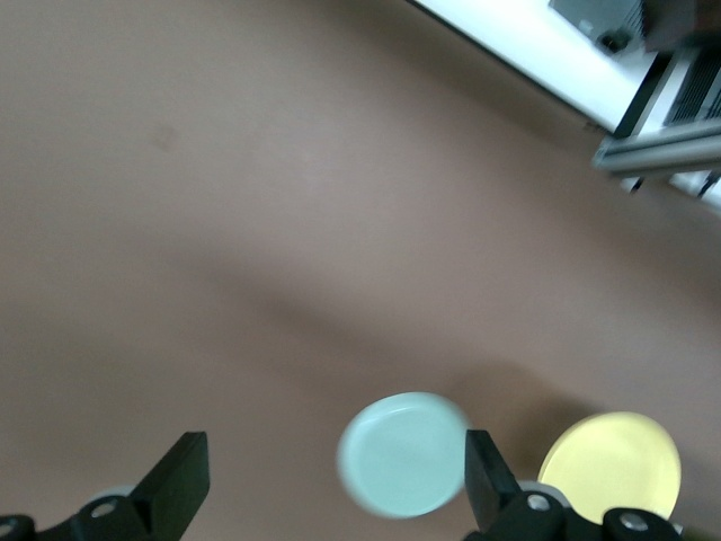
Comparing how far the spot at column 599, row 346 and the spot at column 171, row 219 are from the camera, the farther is the spot at column 599, row 346.
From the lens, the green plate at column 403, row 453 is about 590 millimetres away.
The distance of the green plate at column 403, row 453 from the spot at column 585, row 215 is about 404 millimetres.
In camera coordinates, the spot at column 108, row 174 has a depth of 508 millimetres.
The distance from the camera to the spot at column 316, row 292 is 558 millimetres.
